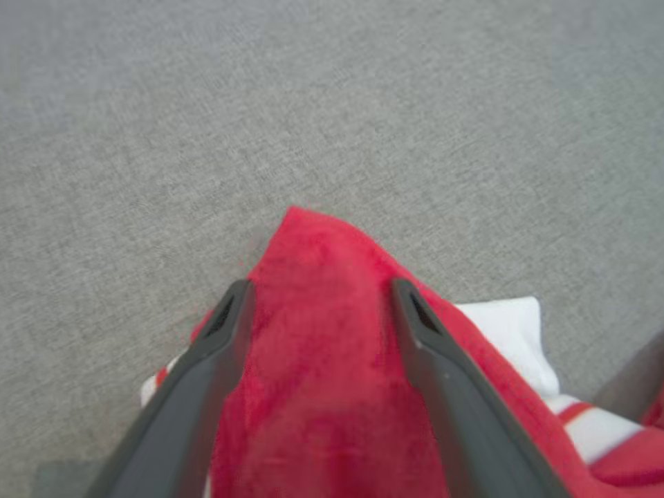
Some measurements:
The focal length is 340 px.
Compared with the spot at [208, 263], the spot at [622, 32] is farther from the lens by 6.3 cm.
From the camera's viewpoint, the farther of the spot at [642, 209] and the spot at [245, 330] is the spot at [642, 209].
The spot at [323, 187] and the spot at [403, 299] differ in depth, and the closer of them is the spot at [403, 299].
Seen from the camera, the spot at [632, 353] lies at a depth of 12.9 cm.
The distance from the spot at [323, 187] to the spot at [642, 209] is 14.1 cm.
From the spot at [632, 353] to the spot at [403, 299] it is 10.9 cm.
